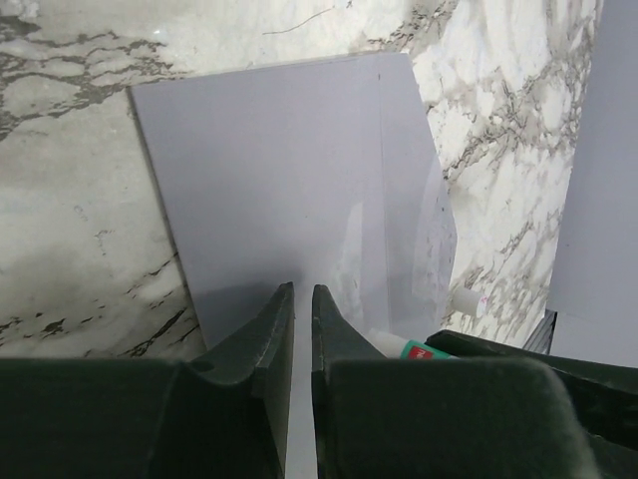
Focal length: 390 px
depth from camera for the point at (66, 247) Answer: Roughly 100 millimeters.
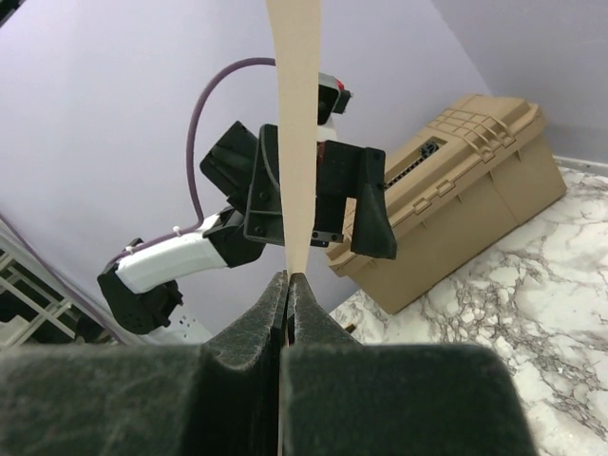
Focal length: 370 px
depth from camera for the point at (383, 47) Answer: Roughly 807 millimeters.
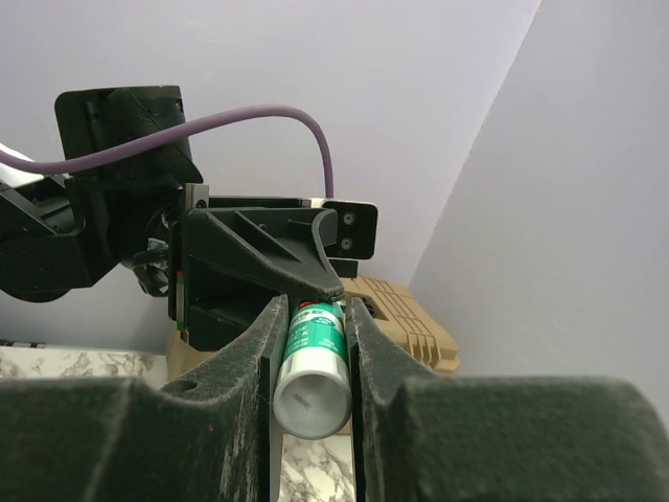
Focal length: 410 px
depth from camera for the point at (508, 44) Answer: Roughly 766 millimeters.
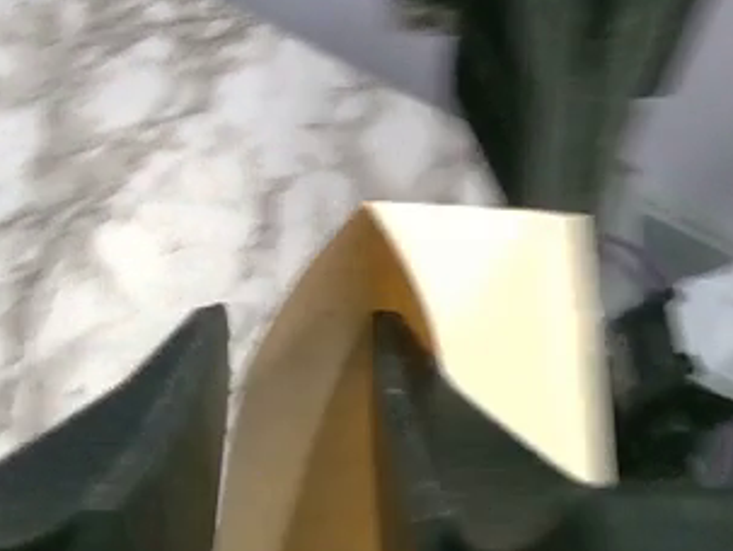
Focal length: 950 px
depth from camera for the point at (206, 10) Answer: Roughly 759 millimeters.
